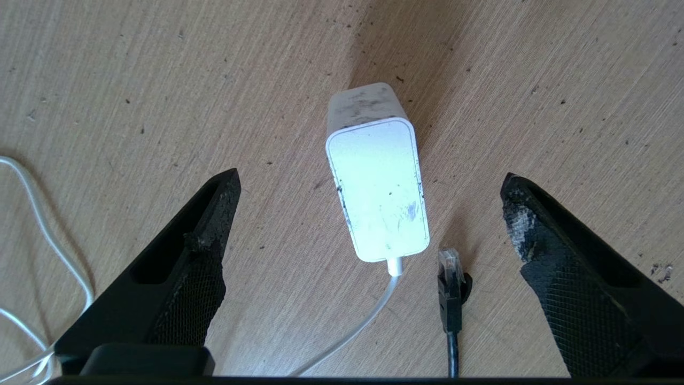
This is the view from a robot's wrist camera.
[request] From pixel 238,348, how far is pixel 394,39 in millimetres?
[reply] 186 mm.
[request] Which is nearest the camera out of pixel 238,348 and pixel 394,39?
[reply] Pixel 394,39.
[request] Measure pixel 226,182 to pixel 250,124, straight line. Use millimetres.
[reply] 67 mm.
